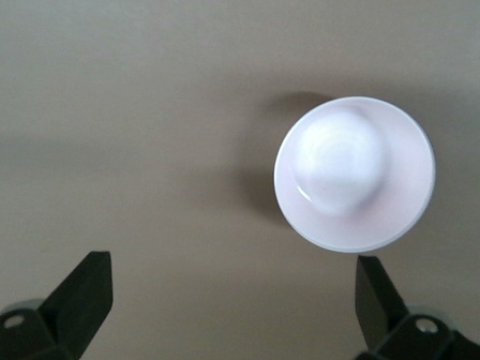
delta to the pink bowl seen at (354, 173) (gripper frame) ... right 88 millimeters, then up 4 millimeters, then forward 182 millimeters
